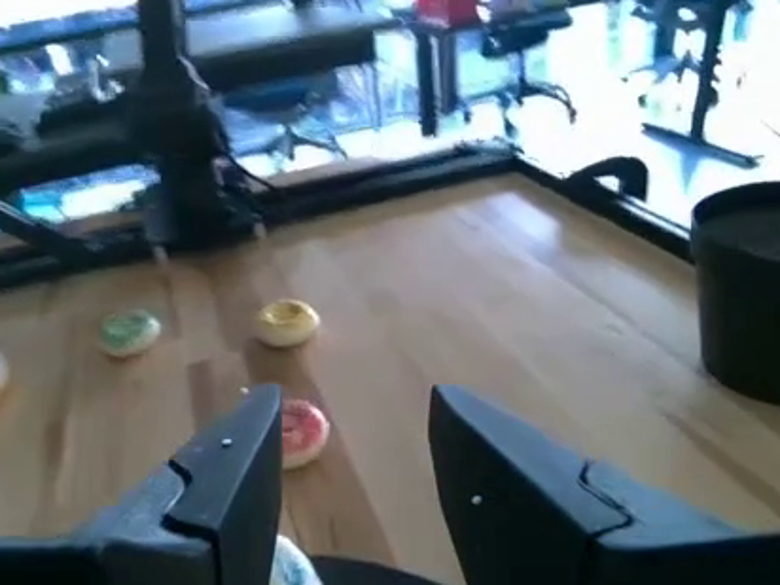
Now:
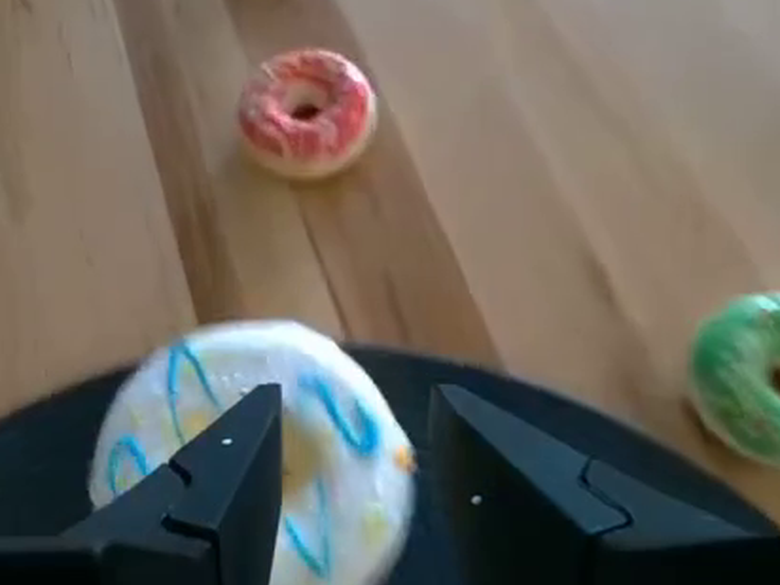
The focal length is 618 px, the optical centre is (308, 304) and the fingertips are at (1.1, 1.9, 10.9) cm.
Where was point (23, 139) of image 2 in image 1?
[122, 454]
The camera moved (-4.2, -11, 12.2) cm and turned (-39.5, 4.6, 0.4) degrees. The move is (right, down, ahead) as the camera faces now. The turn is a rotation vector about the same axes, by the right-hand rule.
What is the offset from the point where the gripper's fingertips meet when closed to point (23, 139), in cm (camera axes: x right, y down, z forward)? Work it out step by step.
Same point in image 1: (122, 454)
Lens distortion: small
With the camera's turn undone = (122, 454) rotated by (39.5, -4.6, -0.4) degrees = (47, 4)
Shift in y = 4 - 139 = -135 px
Pixels from centre = 4 - 304 = -300 px
Depth = (focal length × move down - pixels from centre × move ahead) / shift = (618 × (-11) - (-300) × 12.2) / (-135) = (-6798 - (-3660)) / (-135) = -3138 / (-135) = 23.2 cm
Right of the camera = (x - centre x) × depth / focal length = (23 - 308) × 23.2 / 618 = -10.7 cm
Down from the camera = (y - centre y) × depth / focal length = (139 - 304) × 23.2 / 618 = -6.2 cm
From the fingertips = (right, down, depth) - fingertips = (-10.7, -6.2, 23.2) - (1.1, 1.9, 10.9) = (-11.8, -8.1, 12.3) cm
Is that point where the fingertips would close? no
